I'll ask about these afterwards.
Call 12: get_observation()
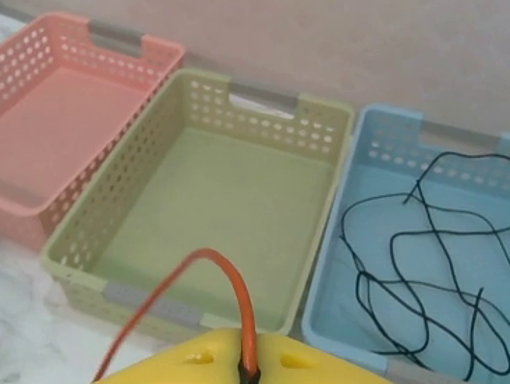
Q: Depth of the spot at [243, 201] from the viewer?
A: Maybe 23.5 inches.
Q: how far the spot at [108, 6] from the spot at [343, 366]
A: Straight line: 30.8 inches.
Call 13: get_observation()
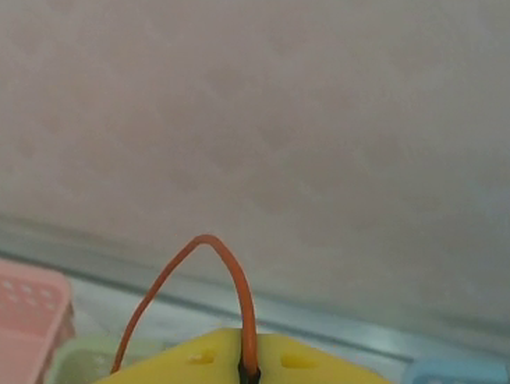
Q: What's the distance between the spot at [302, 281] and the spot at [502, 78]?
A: Around 9.5 inches.
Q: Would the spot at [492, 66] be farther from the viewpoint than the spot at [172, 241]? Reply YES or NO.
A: NO
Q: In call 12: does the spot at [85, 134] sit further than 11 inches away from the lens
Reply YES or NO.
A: YES
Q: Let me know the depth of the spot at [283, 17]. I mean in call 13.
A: The spot at [283, 17] sits about 10.5 inches away.
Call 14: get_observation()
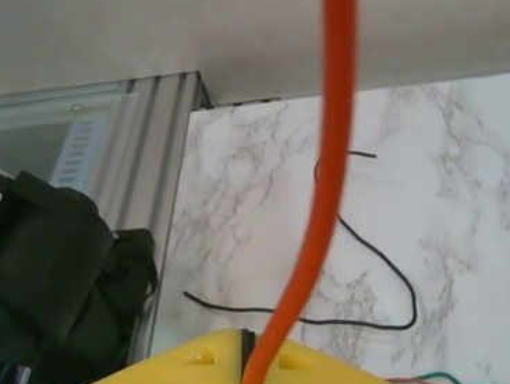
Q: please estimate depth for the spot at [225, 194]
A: Roughly 18.3 inches from the viewpoint.
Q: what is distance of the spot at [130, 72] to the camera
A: About 23.2 inches from the camera.
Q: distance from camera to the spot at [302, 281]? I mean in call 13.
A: Roughly 17.9 inches.
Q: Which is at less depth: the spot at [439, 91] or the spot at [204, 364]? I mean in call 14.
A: That would be the spot at [204, 364].
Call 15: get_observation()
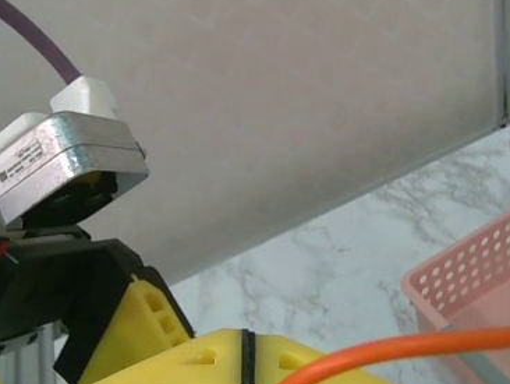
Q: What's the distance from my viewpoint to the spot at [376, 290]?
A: Its depth is about 24.1 inches.
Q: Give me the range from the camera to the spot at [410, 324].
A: 22.4 inches from the camera.
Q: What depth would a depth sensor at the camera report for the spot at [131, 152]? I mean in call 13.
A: It's roughly 15.0 inches from the lens.
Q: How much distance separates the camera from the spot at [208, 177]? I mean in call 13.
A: I'd say 14.9 inches.
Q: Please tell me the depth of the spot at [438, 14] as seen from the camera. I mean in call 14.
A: Somewhere near 20.7 inches.
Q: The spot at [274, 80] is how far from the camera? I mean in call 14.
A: 23.4 inches or so.
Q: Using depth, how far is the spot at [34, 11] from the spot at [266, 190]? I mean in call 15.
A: I'd say 14.7 inches.
